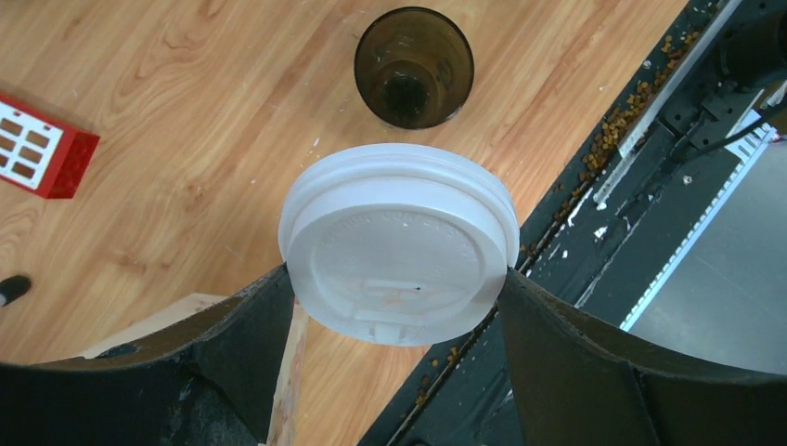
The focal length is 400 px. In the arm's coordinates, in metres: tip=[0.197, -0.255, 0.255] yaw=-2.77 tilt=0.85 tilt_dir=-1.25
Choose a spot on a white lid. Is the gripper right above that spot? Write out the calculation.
White lid: pixel (400, 228)
Spot straight below the gripper: (397, 273)
Gap right in the picture ~ -0.001 m
Gap up in the picture ~ 0.017 m
Picture right, in the arm's axes = (cos(yaw), sin(yaw)) = (cos(-2.77), sin(-2.77)) = (-0.932, -0.363)
Picture up, in the arm's axes = (-sin(yaw), cos(yaw)) = (0.363, -0.932)
Move = gap right * picture right + gap up * picture up = -0.001 * (-0.932, -0.363) + 0.017 * (0.363, -0.932) = (0.007, -0.015) m
Target = tip + move = (0.197, -0.255) + (0.007, -0.015) = (0.204, -0.270) m
Length of the move = sqrt(0.007**2 + (-0.015)**2) = 0.017 m
Lined up (within 0.02 m)? 0.017 < 0.02, so yes
